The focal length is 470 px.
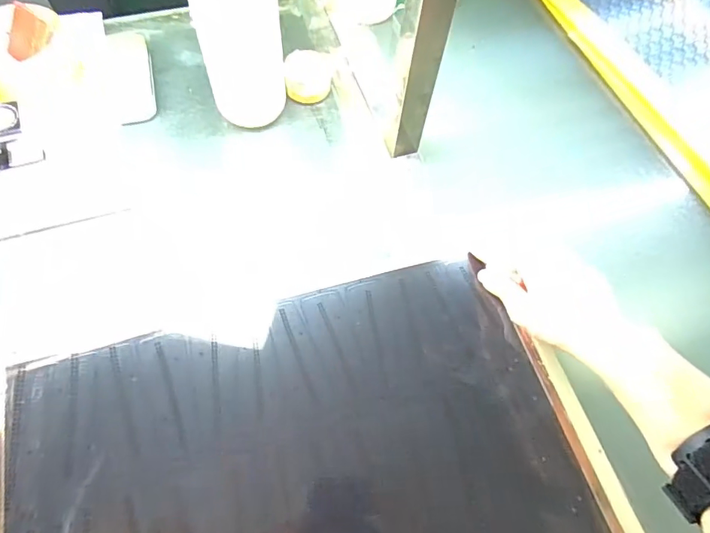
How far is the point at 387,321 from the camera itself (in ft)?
1.33

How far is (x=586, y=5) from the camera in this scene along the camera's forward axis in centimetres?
61.9

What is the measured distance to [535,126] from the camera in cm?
55.0

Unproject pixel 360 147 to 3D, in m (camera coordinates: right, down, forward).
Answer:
(0.006, -0.134, 0.524)

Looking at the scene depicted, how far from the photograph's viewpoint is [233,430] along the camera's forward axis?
361 millimetres

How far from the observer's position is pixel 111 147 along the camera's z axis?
1.576 feet

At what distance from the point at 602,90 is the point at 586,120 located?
2.19 inches

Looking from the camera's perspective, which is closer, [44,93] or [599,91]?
[44,93]

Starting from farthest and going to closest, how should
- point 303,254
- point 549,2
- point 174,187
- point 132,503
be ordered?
point 549,2 → point 303,254 → point 174,187 → point 132,503

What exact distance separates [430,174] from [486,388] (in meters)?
0.25

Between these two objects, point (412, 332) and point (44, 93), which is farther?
point (44, 93)

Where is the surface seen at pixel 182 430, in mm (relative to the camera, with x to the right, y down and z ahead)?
(-133, 127, 360)

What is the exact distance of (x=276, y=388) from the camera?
375 millimetres

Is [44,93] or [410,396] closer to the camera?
[410,396]

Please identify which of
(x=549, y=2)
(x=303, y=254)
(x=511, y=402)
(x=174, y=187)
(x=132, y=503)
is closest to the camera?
(x=132, y=503)

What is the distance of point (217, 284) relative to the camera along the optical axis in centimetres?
48.7

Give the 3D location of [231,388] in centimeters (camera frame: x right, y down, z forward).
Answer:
(-9.9, 9.8, 37.5)

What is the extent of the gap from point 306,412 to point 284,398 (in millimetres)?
22

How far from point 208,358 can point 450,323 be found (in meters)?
0.21

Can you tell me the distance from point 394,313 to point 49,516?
0.29m

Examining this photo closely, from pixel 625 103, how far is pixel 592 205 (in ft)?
0.48

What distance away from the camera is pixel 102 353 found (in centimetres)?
36.7

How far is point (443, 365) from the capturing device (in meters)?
0.39
